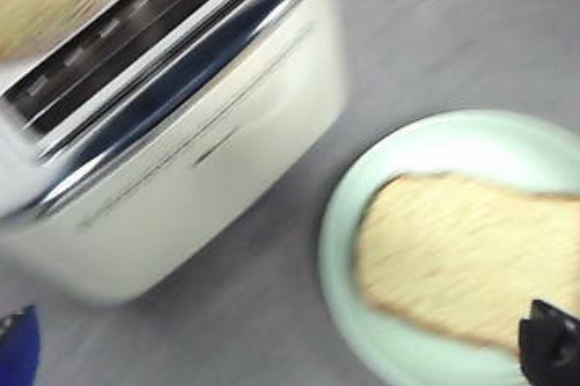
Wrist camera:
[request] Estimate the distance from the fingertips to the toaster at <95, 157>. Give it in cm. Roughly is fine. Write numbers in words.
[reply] twenty-four centimetres
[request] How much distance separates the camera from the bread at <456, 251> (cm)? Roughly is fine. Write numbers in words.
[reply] forty-eight centimetres
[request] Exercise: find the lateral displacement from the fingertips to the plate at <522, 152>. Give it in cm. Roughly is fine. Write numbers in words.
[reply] right by sixteen centimetres
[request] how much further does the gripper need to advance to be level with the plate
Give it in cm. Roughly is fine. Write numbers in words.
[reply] thirty-six centimetres
